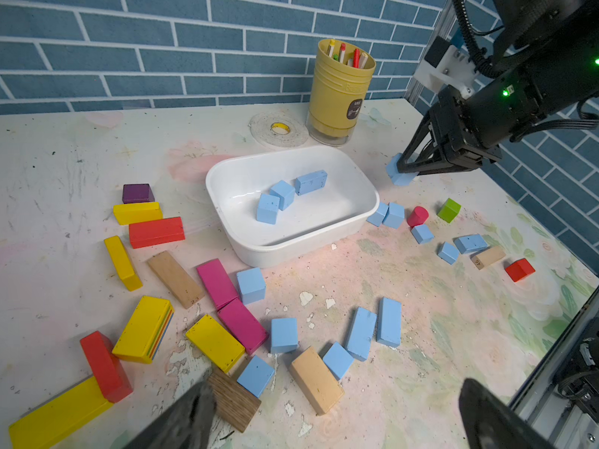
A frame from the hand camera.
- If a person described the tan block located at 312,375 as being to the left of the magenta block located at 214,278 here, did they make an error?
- Yes.
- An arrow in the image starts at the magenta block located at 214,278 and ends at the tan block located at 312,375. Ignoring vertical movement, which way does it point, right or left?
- Right.
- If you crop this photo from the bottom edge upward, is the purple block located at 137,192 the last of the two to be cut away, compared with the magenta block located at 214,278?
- Yes.
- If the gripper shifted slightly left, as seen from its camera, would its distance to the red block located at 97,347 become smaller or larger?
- Smaller.
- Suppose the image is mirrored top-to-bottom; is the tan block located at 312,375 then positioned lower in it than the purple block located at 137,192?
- No.
